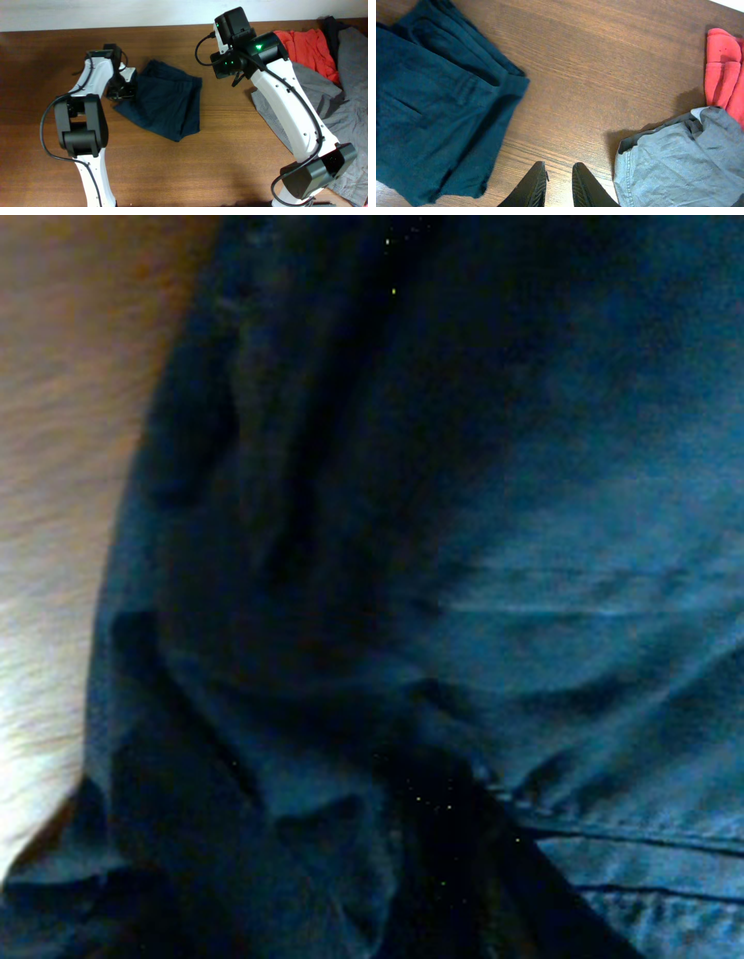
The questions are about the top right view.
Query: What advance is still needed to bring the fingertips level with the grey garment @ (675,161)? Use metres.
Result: 0.209 m.
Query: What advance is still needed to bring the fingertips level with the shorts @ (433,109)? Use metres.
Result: 0.218 m.
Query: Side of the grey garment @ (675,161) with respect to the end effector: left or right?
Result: Right.
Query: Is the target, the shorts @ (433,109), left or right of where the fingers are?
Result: Left.
